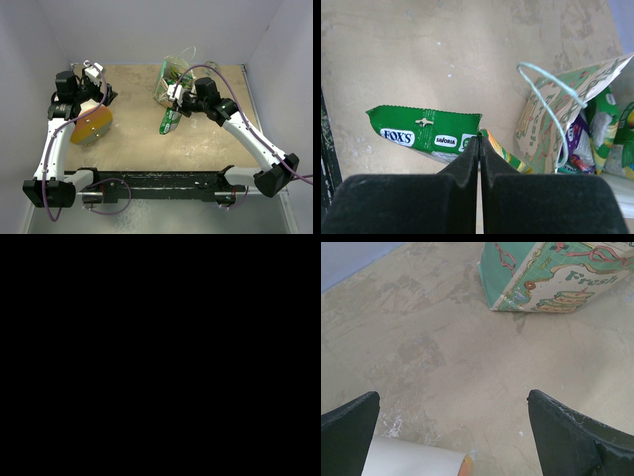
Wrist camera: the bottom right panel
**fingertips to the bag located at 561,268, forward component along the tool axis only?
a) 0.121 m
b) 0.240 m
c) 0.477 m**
b

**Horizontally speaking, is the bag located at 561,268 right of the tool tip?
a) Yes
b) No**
a

